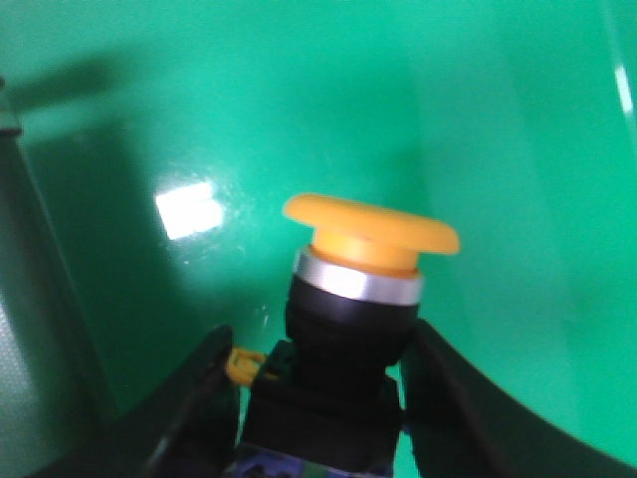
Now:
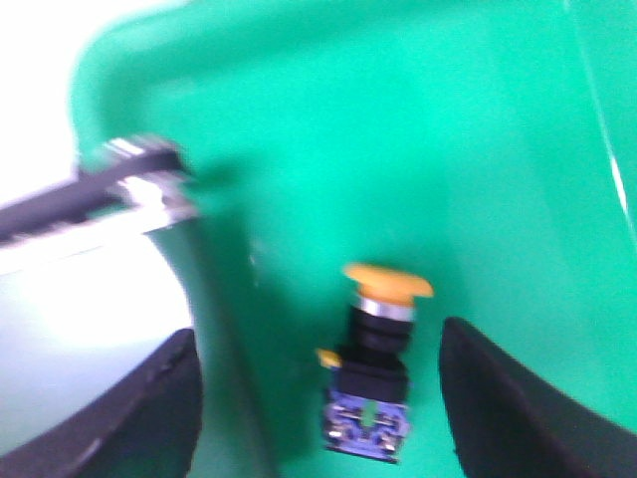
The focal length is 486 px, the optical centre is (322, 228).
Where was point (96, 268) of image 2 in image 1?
out of view
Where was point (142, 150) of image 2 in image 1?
out of view
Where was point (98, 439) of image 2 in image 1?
on the gripper
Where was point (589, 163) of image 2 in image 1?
[574, 37]
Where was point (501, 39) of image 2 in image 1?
out of view
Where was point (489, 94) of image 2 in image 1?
out of view
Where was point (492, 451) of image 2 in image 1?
on the gripper
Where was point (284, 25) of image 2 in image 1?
out of view
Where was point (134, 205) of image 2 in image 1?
out of view
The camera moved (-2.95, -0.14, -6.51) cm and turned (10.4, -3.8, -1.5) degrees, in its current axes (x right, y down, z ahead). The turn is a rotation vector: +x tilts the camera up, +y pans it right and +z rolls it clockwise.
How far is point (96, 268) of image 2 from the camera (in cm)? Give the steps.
Match in image 1: out of view, so can't triangulate
Depth ~ 17.2 cm
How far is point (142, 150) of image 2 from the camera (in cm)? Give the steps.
Match in image 1: out of view, so can't triangulate
Depth ~ 17.9 cm
